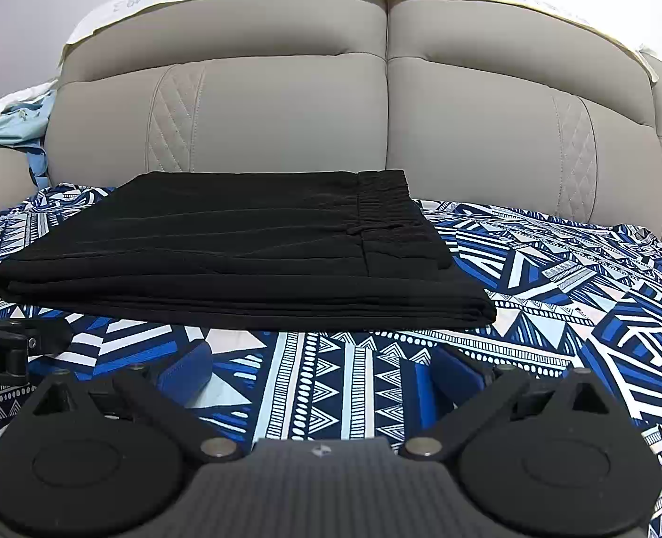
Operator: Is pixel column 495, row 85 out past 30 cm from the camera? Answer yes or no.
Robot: yes
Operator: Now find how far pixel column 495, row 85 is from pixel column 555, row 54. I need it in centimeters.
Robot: 16.5 cm
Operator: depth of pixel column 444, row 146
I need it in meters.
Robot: 0.483 m
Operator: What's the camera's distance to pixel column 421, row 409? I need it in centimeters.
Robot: 13.3 cm
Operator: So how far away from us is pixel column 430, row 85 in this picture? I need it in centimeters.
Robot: 48.0 cm
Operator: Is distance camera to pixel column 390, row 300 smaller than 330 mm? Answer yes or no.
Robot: yes
